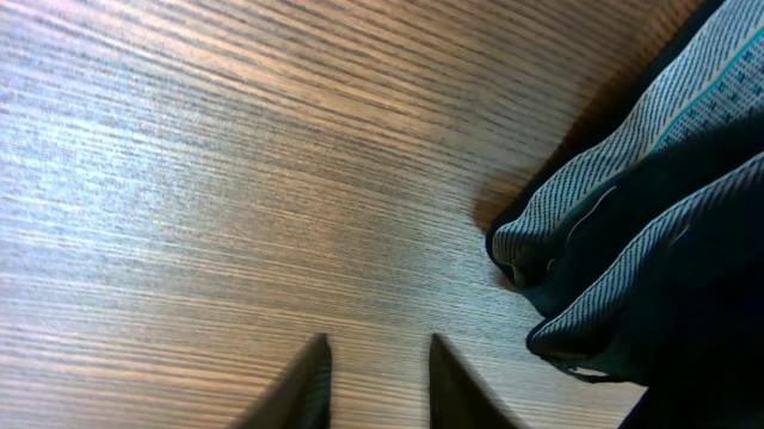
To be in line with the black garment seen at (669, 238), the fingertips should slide 11 cm right.
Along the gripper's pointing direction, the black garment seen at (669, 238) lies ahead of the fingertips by 6 cm.
